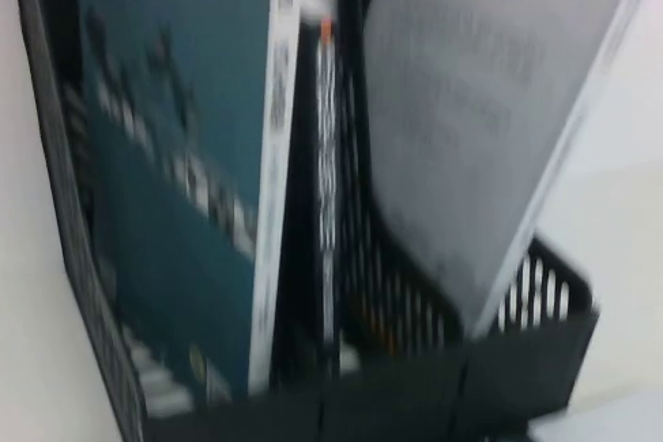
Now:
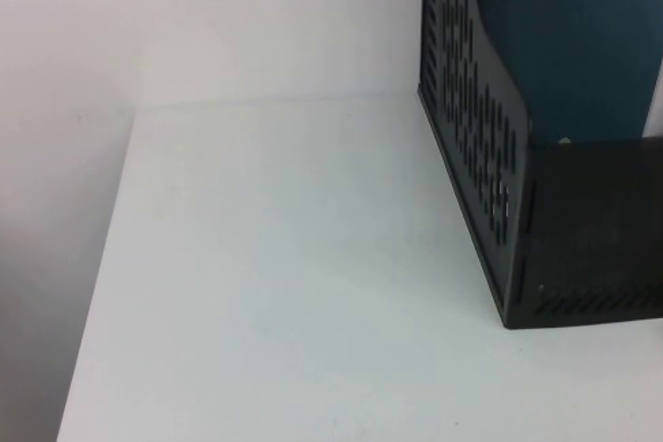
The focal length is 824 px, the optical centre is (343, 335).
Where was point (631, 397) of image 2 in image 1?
out of view
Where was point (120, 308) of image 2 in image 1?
out of view
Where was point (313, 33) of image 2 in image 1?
out of view
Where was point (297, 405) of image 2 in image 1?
out of view
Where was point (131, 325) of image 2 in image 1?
out of view
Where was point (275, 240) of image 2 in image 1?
out of view
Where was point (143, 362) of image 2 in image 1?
out of view
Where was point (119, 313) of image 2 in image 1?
out of view
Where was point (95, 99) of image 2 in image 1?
out of view
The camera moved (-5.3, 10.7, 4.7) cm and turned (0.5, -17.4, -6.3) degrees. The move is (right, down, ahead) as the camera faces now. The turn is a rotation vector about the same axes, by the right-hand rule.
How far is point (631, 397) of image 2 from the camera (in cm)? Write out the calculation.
Match in image 1: out of view, so can't triangulate
Depth ≈ 35.5 cm
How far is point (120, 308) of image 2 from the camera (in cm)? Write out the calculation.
Match in image 1: out of view, so can't triangulate
Depth ≈ 37.4 cm
